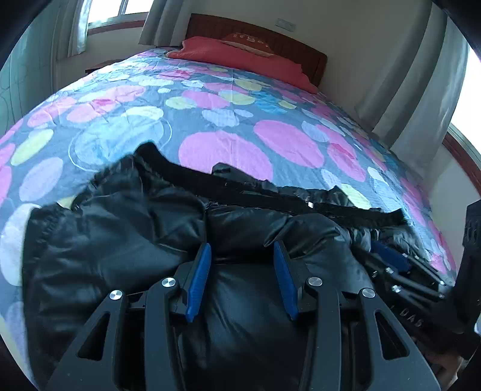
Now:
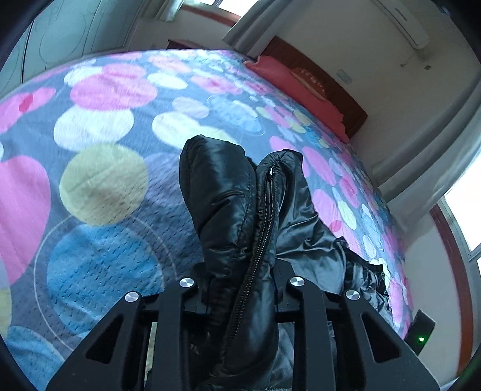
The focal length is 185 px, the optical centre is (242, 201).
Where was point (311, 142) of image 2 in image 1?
[267, 110]
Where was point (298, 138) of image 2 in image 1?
[243, 114]
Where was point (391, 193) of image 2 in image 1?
[391, 133]
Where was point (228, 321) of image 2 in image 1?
moved
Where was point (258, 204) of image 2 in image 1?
moved
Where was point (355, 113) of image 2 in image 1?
[314, 58]
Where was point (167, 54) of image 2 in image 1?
[55, 97]
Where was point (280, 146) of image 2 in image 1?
[204, 148]
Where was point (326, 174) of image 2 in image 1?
[303, 152]
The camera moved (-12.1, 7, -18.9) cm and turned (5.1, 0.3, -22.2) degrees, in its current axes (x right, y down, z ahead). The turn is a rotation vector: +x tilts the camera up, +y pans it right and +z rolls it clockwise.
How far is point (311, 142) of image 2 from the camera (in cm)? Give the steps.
Match in image 1: (267, 110)
Lens distortion: too large to triangulate
Depth by eye ≈ 63.4 cm
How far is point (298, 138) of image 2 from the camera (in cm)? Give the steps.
Match in image 1: (243, 114)
Lens distortion: too large to triangulate
Depth by eye ≈ 57.3 cm
